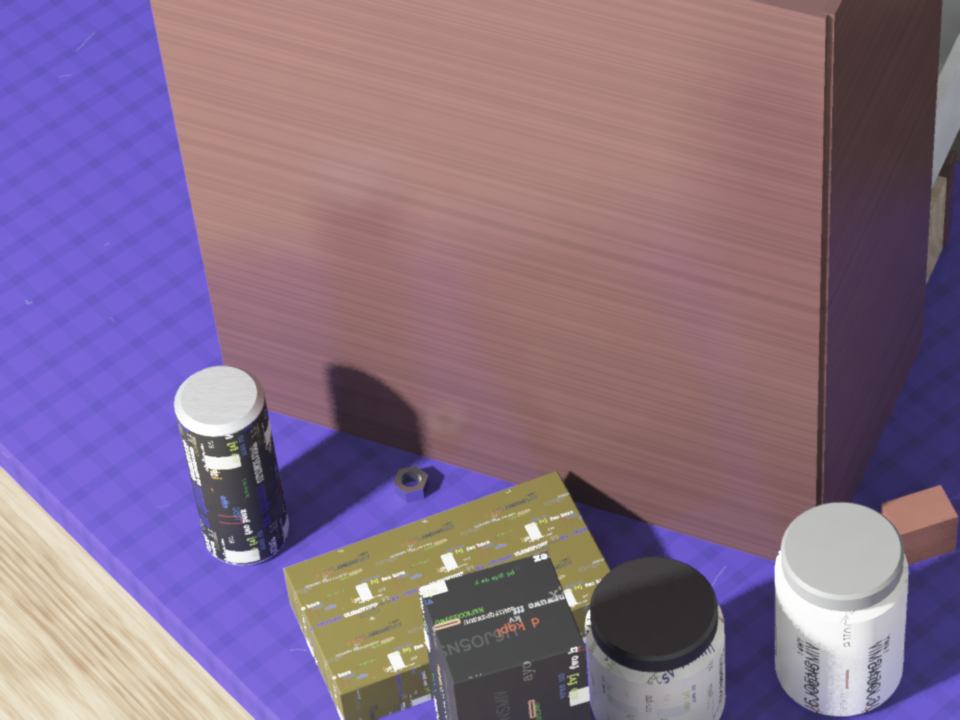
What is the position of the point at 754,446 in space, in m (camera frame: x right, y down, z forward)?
(0.159, 0.050, 1.817)

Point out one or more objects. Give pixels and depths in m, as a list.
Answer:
- nut [411,477]: 1.948 m
- jar [655,643]: 1.744 m

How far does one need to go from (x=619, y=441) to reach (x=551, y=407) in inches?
1.78

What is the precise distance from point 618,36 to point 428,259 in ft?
0.826

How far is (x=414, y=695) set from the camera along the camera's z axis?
183.4 centimetres

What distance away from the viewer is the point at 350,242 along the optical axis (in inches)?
72.09

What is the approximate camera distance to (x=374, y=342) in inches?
74.61

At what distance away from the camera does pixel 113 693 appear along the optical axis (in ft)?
9.010

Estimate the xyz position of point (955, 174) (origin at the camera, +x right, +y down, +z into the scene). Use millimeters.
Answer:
(317, -123, 2089)

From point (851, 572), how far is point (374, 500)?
34.2 centimetres

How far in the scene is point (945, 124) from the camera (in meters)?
1.937

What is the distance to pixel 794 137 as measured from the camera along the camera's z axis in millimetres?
1610

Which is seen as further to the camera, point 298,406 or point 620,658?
point 298,406

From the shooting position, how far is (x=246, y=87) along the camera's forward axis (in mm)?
1764

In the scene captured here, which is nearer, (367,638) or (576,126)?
(576,126)

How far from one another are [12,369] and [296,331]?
0.734 ft

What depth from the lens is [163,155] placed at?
2152 mm

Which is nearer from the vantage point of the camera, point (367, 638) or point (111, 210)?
point (367, 638)
